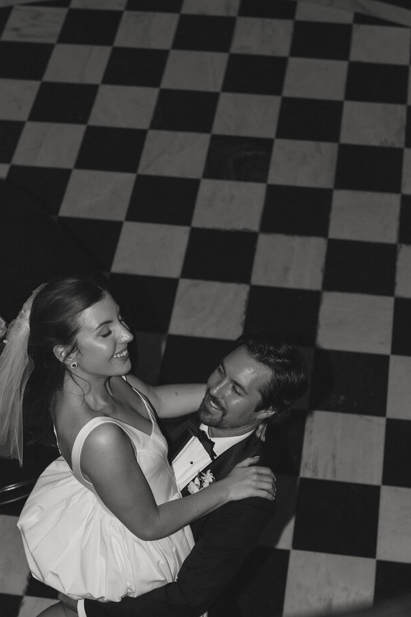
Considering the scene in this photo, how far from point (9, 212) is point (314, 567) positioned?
2005 millimetres

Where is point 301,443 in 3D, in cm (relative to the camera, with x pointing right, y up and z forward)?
(43, -61, 484)

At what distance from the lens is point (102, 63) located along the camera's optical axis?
668cm

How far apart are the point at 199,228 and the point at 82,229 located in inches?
24.9

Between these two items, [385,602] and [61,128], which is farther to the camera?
[61,128]

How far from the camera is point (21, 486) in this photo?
387 cm

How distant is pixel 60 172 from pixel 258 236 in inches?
48.9

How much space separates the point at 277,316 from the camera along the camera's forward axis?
5.33m

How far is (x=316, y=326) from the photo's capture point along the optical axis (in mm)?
5282

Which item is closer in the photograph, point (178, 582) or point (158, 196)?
point (178, 582)

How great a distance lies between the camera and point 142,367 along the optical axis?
16.8ft

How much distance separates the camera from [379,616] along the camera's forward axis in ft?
3.80

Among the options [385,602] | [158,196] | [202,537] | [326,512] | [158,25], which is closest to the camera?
[385,602]

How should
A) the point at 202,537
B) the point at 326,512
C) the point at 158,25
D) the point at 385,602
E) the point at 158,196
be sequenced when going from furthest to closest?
the point at 158,25 → the point at 158,196 → the point at 326,512 → the point at 202,537 → the point at 385,602

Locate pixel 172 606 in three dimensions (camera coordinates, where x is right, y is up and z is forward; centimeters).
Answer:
(-11, -96, 340)

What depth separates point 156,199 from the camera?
5.87 meters

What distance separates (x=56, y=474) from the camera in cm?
365

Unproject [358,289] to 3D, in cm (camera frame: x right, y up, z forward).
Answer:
(78, 10, 543)

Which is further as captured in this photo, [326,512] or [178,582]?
[326,512]

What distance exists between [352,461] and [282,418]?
1443mm

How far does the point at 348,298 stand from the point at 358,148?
1.13 meters

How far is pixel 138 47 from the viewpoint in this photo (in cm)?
678

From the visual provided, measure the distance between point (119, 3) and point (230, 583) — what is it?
14.2 feet
